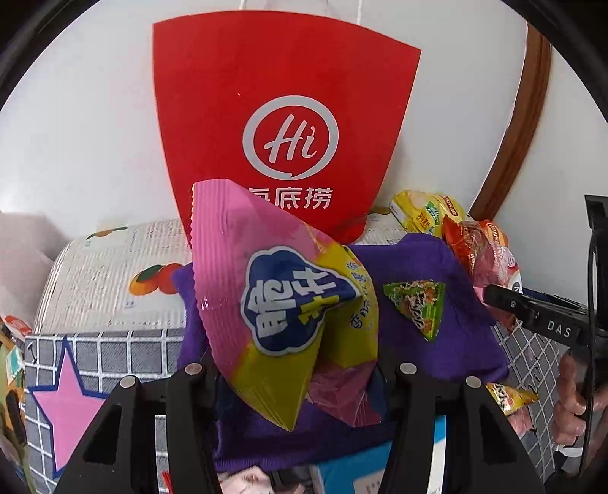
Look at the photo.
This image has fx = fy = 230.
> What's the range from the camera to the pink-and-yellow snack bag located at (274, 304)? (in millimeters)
66
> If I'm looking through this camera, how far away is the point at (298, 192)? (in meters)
0.228
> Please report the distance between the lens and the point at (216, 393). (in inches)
2.7
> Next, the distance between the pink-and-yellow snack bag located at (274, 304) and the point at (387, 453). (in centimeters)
14.4
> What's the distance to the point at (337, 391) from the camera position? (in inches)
3.5
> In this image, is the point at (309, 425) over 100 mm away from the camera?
yes
